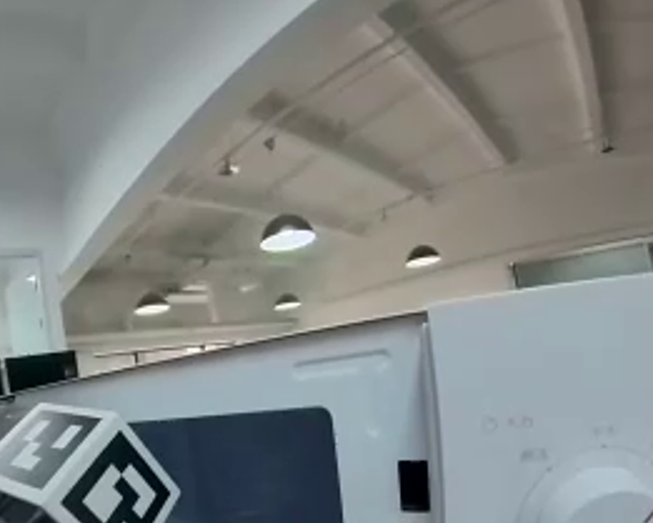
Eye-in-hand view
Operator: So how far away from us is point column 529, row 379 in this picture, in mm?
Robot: The depth is 112 millimeters.
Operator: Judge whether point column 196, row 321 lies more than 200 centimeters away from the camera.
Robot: Yep
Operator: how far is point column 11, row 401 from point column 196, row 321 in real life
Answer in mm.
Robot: ~5273 millimeters
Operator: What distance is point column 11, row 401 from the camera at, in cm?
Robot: 23.6 centimeters.
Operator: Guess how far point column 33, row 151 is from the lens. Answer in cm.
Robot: Maybe 291.9 centimeters.
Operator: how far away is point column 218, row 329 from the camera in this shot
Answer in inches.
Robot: About 207.6 inches from the camera.
